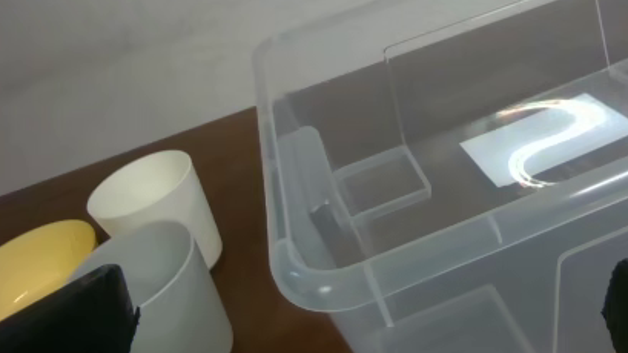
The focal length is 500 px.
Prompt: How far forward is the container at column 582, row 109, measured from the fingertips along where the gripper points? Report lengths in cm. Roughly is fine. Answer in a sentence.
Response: Looking down the gripper's axis, the fingertips are behind the container at column 582, row 109 by 31 cm.

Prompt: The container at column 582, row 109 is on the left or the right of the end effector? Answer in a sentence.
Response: To reach the container at column 582, row 109, the hand has to go right.

